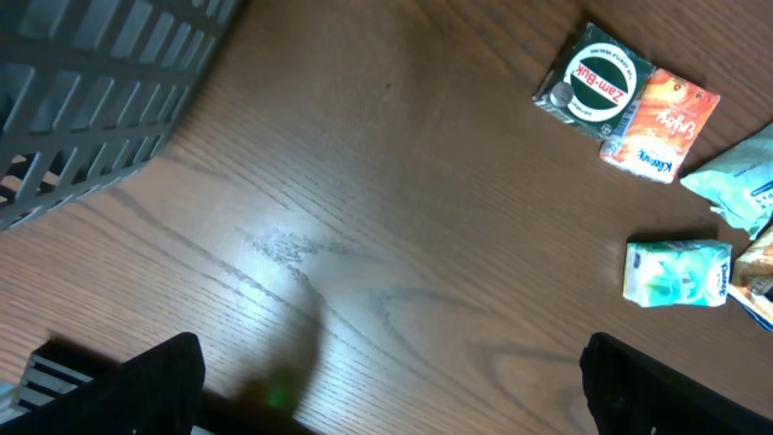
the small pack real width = 52 mm
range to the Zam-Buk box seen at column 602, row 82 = 290 mm
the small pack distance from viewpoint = 319 mm
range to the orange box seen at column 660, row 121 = 290 mm
